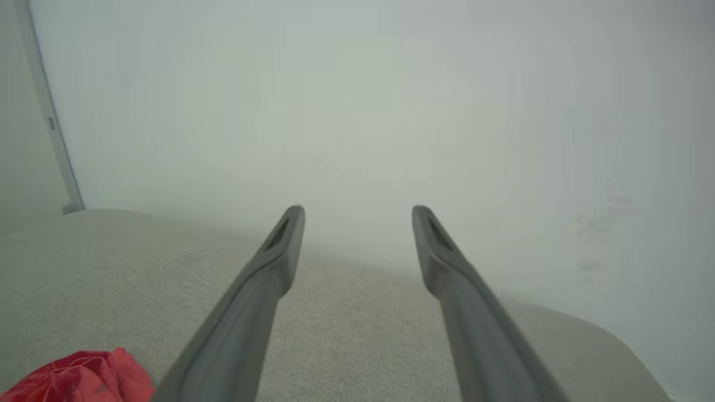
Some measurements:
How far away from the viewer does the spot at <291, 75> sit? In centimeters, please.

57.0

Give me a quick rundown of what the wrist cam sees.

Two grey gripper fingers reach in from the bottom over a grey, slightly textured surface with a pale wall behind it. A crumpled red item sits in the bottom-left corner, partly out of frame. Nothing is between the fingers.

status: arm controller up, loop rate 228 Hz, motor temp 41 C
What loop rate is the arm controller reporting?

The arm controller is reporting a loop rate of 228 Hz.

The spot at <477, 335> closer than the spot at <215, 171>? Reply YES or NO.

YES

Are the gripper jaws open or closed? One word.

Open

camera distance: the point at <84, 380> less than the spot at <578, 285>? Reply YES or NO.

YES

So how far away from us is the spot at <179, 103> in this picture? In centimeters, please.

67.2

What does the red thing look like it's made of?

Fabric, by the look of it

